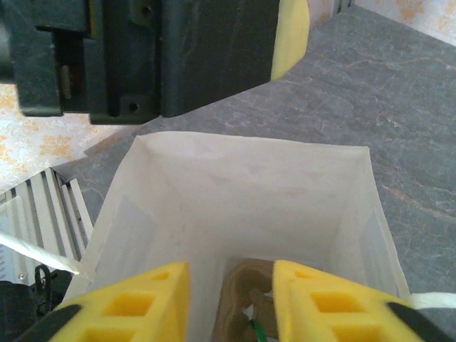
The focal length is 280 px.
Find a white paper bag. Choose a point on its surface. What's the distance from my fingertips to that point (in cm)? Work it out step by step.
Where the fingertips would meet: pixel (232, 273), depth ≈ 9.3 cm
White paper bag: pixel (209, 201), depth ≈ 20.0 cm
Ahead = object depth − fingertip depth = 20.0 − 9.3 = 10.7 cm
Right of the fingertips ≈ -1.5 cm
Down from the fingertips ≈ -1.2 cm
Straight-line distance = √(ahead² + right² + down²) = √(10.7² + (-1.5)² + (-1.2)²) = 10.9 cm
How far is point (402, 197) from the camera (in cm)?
37.1
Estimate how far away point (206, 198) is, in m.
0.196
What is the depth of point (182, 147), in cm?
15.2
